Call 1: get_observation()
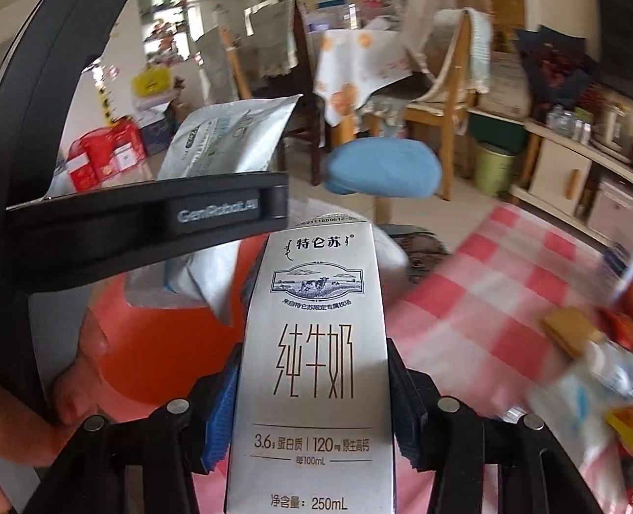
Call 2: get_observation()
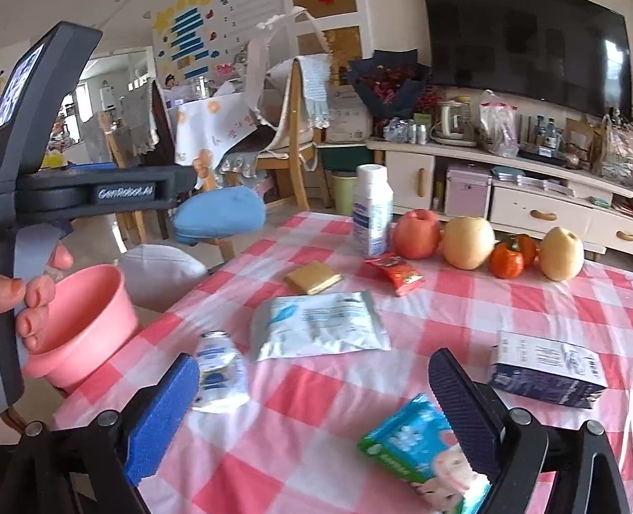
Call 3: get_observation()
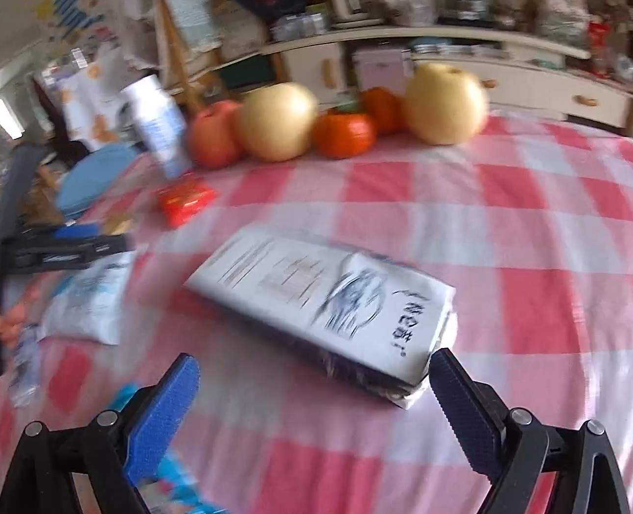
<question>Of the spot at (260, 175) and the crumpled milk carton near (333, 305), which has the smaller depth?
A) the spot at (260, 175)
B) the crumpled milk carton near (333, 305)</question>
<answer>B</answer>
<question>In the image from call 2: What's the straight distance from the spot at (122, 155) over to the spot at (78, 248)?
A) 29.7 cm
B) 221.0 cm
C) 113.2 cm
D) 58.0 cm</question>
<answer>C</answer>
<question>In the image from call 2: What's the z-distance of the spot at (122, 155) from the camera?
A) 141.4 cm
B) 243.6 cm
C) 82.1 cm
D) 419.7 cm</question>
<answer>A</answer>
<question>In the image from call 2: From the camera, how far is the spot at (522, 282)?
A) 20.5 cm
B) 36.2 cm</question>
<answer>B</answer>
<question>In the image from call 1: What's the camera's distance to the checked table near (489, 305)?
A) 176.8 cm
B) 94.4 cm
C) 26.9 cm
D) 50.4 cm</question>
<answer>C</answer>
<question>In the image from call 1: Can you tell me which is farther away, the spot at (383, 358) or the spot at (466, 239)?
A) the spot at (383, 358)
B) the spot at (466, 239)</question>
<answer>B</answer>
